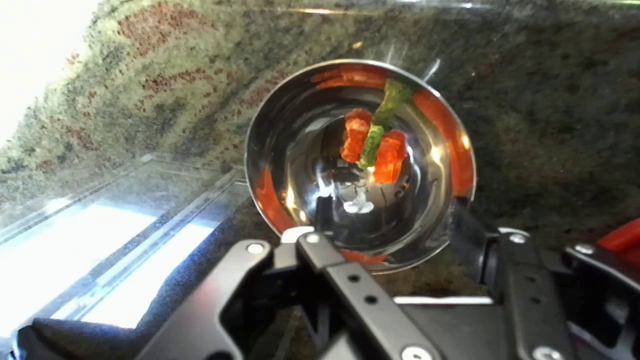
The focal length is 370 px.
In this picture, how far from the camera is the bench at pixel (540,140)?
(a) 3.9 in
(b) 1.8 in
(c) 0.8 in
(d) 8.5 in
(d) 8.5 in
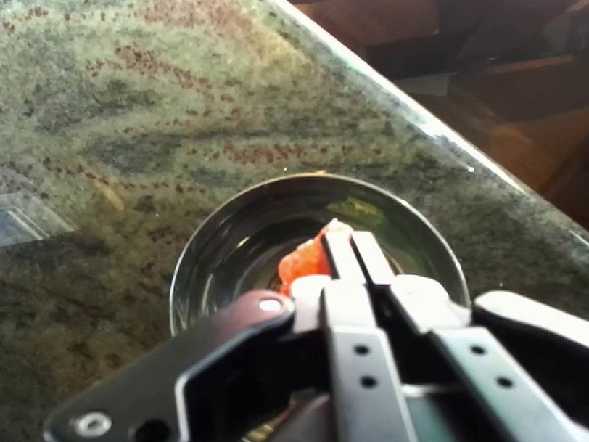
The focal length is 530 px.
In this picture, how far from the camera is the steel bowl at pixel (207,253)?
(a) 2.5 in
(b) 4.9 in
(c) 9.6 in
(c) 9.6 in
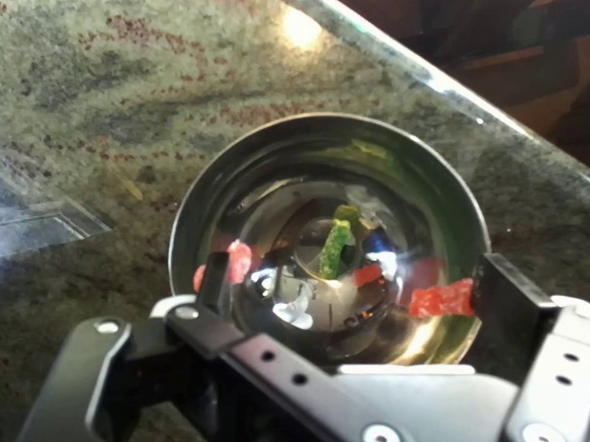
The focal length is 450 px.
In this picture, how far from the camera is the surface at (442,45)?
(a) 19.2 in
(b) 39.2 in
(b) 39.2 in
